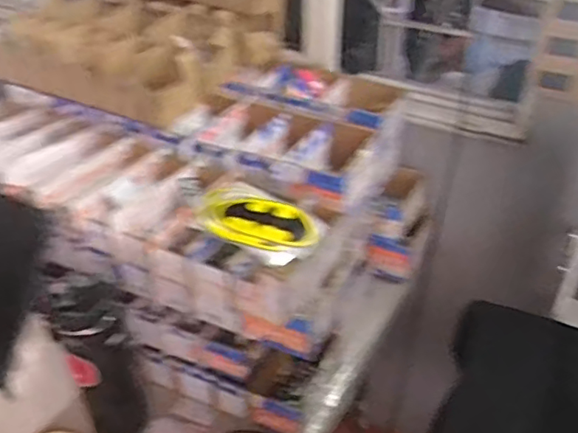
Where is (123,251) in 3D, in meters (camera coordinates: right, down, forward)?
(-0.206, 0.046, 0.731)

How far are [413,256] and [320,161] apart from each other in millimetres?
356

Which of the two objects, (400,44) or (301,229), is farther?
(400,44)

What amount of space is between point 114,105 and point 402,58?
2.068ft

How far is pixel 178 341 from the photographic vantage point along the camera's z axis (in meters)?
0.81

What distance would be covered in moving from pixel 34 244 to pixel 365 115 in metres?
0.54

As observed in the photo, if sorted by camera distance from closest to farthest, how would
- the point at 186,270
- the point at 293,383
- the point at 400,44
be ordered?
the point at 186,270 < the point at 293,383 < the point at 400,44

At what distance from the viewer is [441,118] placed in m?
1.04

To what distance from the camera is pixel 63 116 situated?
970 millimetres

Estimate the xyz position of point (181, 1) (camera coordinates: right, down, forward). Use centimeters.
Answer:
(-19.7, -40.0, 110.7)

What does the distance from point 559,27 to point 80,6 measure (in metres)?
0.80

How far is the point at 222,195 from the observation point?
0.74m

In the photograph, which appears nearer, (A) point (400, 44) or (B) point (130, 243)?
(B) point (130, 243)

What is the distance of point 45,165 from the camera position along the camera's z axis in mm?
837

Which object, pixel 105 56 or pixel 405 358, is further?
pixel 405 358

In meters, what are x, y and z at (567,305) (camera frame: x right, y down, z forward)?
(0.526, 0.168, 0.997)

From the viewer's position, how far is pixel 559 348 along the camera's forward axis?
0.78 metres

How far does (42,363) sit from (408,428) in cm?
87.3

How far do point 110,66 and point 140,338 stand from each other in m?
0.41

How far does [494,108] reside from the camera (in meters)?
1.02

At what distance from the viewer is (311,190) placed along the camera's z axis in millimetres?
795

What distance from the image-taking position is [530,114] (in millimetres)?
985

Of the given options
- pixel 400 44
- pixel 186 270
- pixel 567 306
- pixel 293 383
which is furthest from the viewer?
pixel 400 44
